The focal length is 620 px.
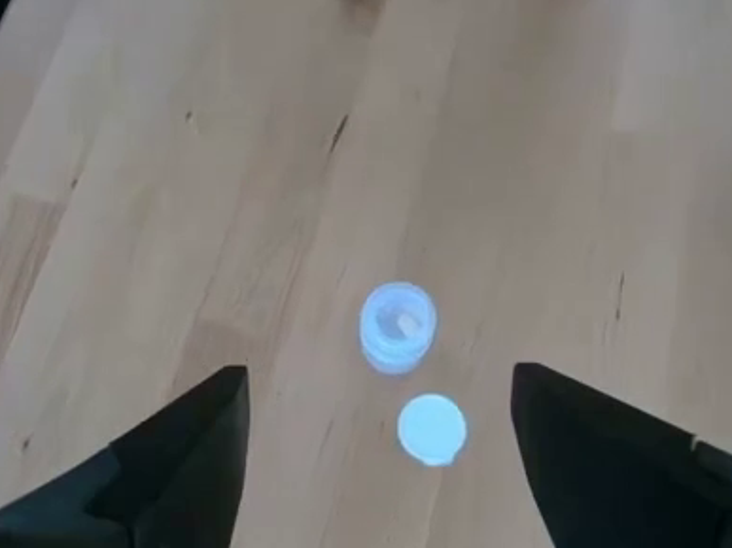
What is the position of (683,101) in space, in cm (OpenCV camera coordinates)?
(17.5, -9.5, 34.6)

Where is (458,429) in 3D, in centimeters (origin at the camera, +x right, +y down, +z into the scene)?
(3.5, 6.0, 23.8)

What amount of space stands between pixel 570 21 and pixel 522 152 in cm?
9.0

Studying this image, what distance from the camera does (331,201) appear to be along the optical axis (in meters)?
0.335

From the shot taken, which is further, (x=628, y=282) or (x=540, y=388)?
(x=628, y=282)

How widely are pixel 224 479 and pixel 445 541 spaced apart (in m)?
0.233

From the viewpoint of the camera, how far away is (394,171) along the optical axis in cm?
33.9

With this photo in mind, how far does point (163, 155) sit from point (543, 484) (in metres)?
0.304

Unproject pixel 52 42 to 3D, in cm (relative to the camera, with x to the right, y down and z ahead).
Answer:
(-19.6, -14.5, 37.3)

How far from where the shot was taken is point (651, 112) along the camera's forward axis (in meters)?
0.345

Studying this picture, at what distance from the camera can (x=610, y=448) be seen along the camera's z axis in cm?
8.0

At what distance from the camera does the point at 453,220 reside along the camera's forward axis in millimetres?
330

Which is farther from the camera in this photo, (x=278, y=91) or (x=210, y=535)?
(x=278, y=91)

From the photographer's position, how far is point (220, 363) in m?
0.312

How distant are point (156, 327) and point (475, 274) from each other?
0.557 feet

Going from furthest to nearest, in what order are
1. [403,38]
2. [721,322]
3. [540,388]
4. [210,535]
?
[403,38]
[721,322]
[540,388]
[210,535]

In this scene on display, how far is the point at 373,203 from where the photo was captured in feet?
1.097

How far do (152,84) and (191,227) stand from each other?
0.321ft

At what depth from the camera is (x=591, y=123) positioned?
344 millimetres

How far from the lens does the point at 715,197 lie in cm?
32.9

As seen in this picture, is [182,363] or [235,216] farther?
[235,216]

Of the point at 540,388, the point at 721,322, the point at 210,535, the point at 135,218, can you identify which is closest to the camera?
the point at 210,535

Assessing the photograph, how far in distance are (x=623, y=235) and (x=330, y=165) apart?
16.0 centimetres
